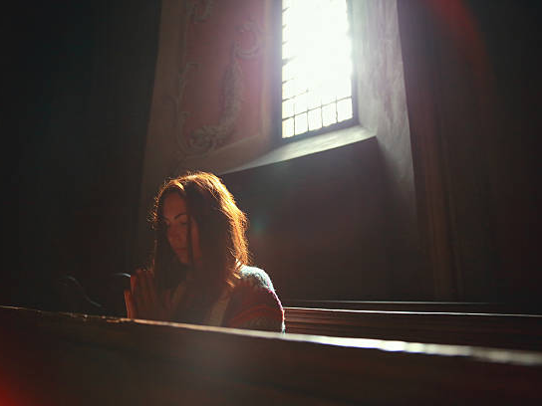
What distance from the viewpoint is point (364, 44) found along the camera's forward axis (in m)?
3.95

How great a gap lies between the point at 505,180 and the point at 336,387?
7.99 feet

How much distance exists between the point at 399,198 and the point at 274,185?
145 centimetres

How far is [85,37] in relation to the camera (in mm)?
6265

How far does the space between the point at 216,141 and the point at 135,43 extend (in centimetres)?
248

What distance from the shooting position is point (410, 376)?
293 mm

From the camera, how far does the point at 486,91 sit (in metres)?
2.42

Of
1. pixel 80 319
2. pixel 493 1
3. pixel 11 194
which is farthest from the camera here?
pixel 11 194

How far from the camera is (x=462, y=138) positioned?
8.60 ft

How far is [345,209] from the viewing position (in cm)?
358

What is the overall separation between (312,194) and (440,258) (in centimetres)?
155

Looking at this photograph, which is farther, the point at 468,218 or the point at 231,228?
the point at 468,218

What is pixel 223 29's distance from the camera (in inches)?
198

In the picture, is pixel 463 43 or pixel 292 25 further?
pixel 292 25

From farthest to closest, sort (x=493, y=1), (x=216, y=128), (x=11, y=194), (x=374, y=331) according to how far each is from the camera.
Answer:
(x=11, y=194) > (x=216, y=128) > (x=493, y=1) > (x=374, y=331)

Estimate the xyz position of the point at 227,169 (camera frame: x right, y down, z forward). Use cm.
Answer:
(-56, -43, 451)

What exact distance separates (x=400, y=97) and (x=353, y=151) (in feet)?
2.26

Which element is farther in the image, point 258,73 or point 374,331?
point 258,73

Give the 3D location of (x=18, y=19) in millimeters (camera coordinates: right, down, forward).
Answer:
(-4335, -3155, 6014)

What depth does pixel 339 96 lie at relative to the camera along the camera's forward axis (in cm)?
440

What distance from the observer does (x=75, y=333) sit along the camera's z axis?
67 cm

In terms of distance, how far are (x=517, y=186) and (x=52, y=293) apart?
561 centimetres

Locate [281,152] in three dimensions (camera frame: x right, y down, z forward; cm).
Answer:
(13, -62, 435)
